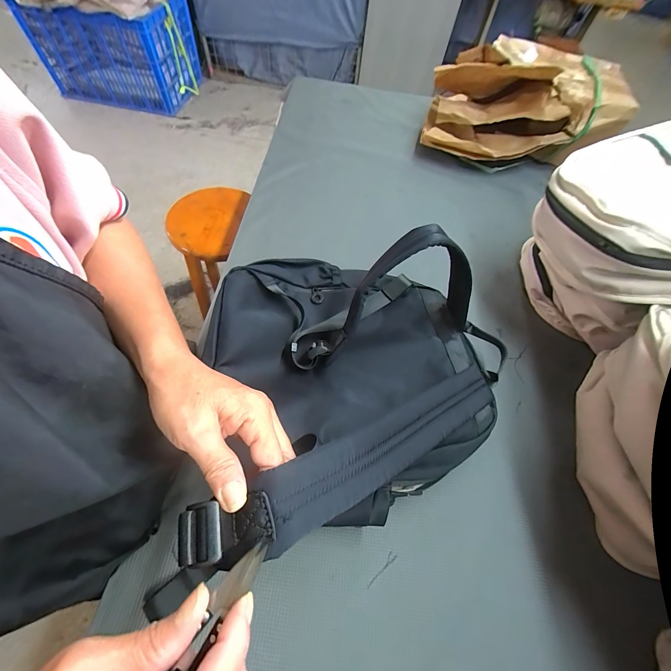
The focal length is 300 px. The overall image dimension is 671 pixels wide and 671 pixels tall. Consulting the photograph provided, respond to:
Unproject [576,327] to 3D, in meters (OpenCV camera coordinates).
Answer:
(0.398, -0.013, 0.502)

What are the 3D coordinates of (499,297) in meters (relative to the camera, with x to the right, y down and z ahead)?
(0.300, -0.070, 0.553)

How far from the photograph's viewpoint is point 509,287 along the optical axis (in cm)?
57.0

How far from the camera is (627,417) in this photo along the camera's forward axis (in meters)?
0.340

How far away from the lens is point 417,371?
394mm

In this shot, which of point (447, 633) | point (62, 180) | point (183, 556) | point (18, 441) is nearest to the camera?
point (18, 441)

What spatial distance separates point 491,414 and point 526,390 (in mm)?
133

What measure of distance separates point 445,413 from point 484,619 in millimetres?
238

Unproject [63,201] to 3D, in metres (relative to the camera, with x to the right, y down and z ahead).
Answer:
(-0.177, -0.087, 0.197)

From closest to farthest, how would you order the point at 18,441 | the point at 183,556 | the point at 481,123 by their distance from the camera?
1. the point at 18,441
2. the point at 183,556
3. the point at 481,123

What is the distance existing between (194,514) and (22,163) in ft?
0.723

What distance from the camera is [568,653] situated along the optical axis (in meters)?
0.329

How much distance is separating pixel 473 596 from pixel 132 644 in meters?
0.357

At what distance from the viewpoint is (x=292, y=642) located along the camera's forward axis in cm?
30.8

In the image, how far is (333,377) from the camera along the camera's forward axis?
1.264 ft

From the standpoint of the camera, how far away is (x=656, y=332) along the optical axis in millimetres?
332

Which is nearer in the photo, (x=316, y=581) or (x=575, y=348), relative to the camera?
(x=316, y=581)

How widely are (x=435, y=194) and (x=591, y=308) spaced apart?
42.5 centimetres

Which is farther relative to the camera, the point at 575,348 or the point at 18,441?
the point at 575,348

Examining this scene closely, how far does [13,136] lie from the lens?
0.159 meters

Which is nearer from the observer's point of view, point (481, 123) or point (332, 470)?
point (332, 470)

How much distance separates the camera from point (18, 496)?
12.9 cm

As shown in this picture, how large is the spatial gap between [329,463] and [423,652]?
0.278 m
